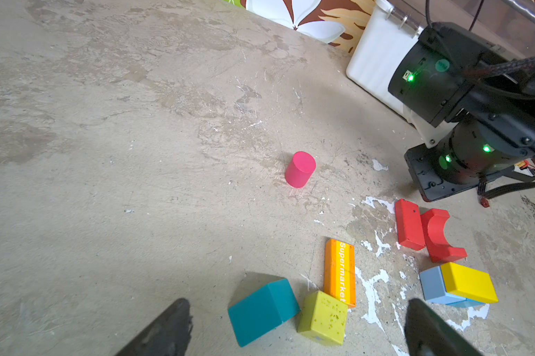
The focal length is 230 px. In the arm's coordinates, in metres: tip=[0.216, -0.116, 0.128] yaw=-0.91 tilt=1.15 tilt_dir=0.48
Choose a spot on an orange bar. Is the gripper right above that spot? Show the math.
Orange bar: pixel (340, 270)
Where the gripper would land: (239, 343)
Error right in the picture ≈ 0.089 m
Error up in the picture ≈ 0.057 m
Picture right, in the arm's axes = (cos(yaw), sin(yaw)) = (cos(-0.91), sin(-0.91)) = (0.614, -0.790)
Picture up, in the arm's axes = (-sin(yaw), cos(yaw)) = (0.790, 0.614)
Move = error right × picture right + error up × picture up = 0.089 × (0.614, -0.790) + 0.057 × (0.790, 0.614) = (0.100, -0.035) m
Goal = tip + move = (0.216, -0.116) + (0.100, -0.035) = (0.316, -0.151) m
Distance to move = √(0.100² + (-0.035)²) = 0.106 m
Lined up (within 0.02 m)? 0.106 ≥ 0.02, so no
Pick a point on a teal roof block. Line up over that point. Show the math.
Teal roof block: pixel (262, 315)
Where the gripper would land: (239, 343)
Error right in the picture ≈ 0.012 m
Error up in the picture ≈ 0.015 m
Picture right, in the arm's axes = (cos(yaw), sin(yaw)) = (cos(-0.91), sin(-0.91)) = (0.614, -0.790)
Picture up, in the arm's axes = (-sin(yaw), cos(yaw)) = (0.790, 0.614)
Move = error right × picture right + error up × picture up = 0.012 × (0.614, -0.790) + 0.015 × (0.790, 0.614) = (0.019, 0.000) m
Goal = tip + move = (0.216, -0.116) + (0.019, 0.000) = (0.235, -0.116) m
Distance to move = √(0.019² + 0.000²) = 0.019 m
Lined up before the move (within 0.02 m)? 0.019 < 0.02, so yes
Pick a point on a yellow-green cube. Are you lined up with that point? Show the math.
Yellow-green cube: pixel (323, 318)
Where the gripper would land: (239, 343)
Error right in the picture ≈ 0.059 m
Error up in the picture ≈ 0.015 m
Picture right, in the arm's axes = (cos(yaw), sin(yaw)) = (cos(-0.91), sin(-0.91)) = (0.614, -0.790)
Picture up, in the arm's axes = (-sin(yaw), cos(yaw)) = (0.790, 0.614)
Move = error right × picture right + error up × picture up = 0.059 × (0.614, -0.790) + 0.015 × (0.790, 0.614) = (0.048, -0.037) m
Goal = tip + move = (0.216, -0.116) + (0.048, -0.037) = (0.264, -0.153) m
Distance to move = √(0.048² + (-0.037)²) = 0.061 m
Lined up (within 0.02 m)? 0.061 ≥ 0.02, so no
